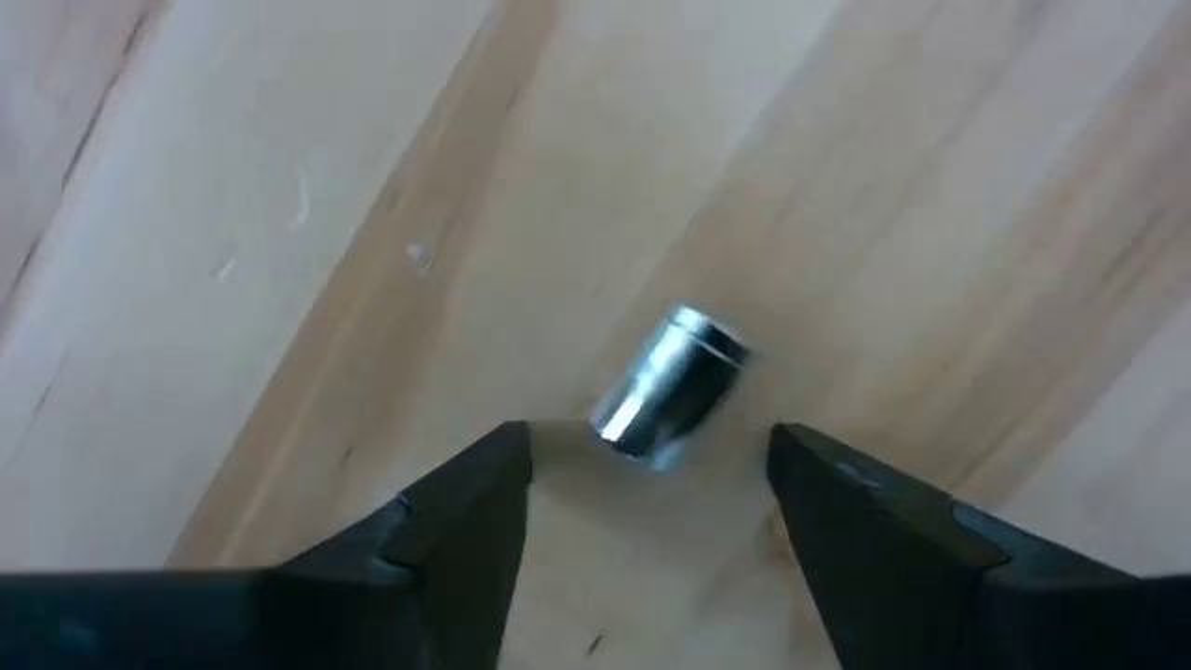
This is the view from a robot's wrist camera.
The small silver socket — real length in mm?
27 millimetres
